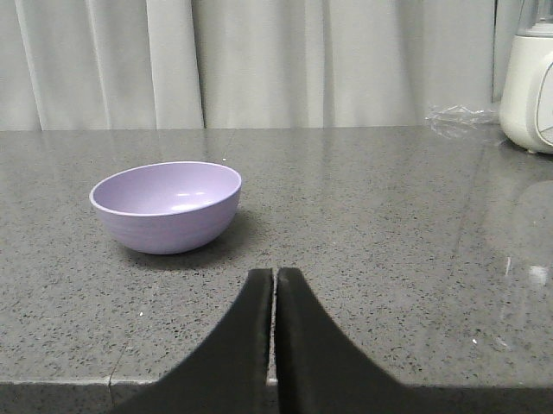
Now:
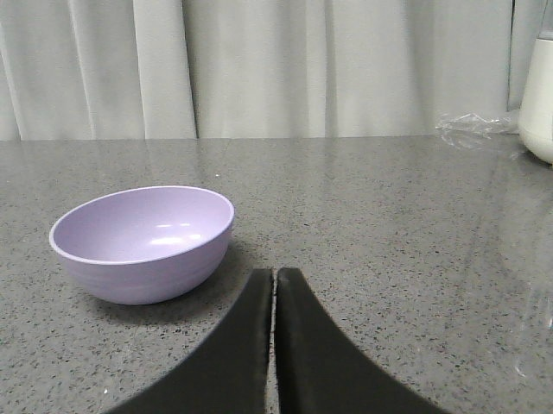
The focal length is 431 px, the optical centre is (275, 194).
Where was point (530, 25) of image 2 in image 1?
[511, 23]
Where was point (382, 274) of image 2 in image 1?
[367, 235]
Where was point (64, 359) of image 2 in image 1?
[105, 293]
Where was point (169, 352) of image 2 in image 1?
[190, 288]
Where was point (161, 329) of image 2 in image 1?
[182, 272]
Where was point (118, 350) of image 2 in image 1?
[149, 287]
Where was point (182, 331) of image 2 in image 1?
[200, 274]
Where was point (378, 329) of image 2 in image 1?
[361, 272]
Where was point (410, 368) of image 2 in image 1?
[385, 298]
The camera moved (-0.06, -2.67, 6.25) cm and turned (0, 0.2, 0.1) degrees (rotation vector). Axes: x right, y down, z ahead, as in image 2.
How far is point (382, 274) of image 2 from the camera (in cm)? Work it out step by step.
Same point in image 1: (367, 235)
Lens distortion: small
Corrected for the turn = (367, 235) rotated by (0, -0.2, -0.1) degrees = (365, 235)
Shift in y = 235 - 274 = -39 px
Pixels from centre = 235 - 194 = 41 px
Depth = (focal length · move down - pixels from centre · move ahead) / shift = (431 · (-2.67) - 41 · 6.25) / (-39) = (-1150.77 - 256.25) / (-39) = -1407.02 / (-39) = 36.1 cm
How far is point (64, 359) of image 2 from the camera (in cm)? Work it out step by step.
Same point in image 1: (105, 293)
Lens distortion: small
Corrected for the turn = (105, 293) rotated by (0, -0.2, -0.1) degrees = (103, 293)
Shift in y = 293 - 359 = -66 px
Pixels from centre = 293 - 194 = 99 px
Depth = (focal length · move down - pixels from centre · move ahead) / shift = (431 · (-2.67) - 99 · 6.25) / (-66) = (-1150.77 - 618.75) / (-66) = -1769.52 / (-66) = 26.8 cm
